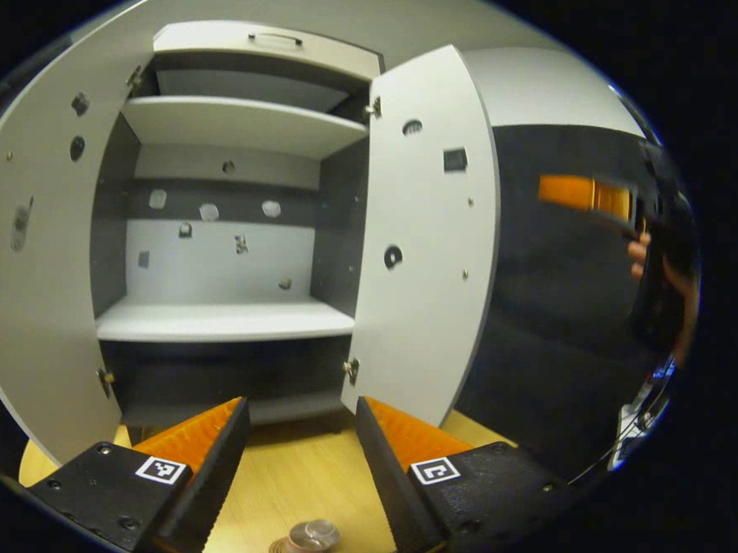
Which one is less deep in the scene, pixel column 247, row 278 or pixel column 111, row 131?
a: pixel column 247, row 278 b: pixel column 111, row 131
b
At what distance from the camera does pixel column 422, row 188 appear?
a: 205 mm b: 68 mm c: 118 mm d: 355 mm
d
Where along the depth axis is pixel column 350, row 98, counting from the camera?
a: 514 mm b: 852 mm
a
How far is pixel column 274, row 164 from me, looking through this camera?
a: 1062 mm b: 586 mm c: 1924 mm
b
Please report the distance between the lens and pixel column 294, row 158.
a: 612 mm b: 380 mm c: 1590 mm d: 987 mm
a
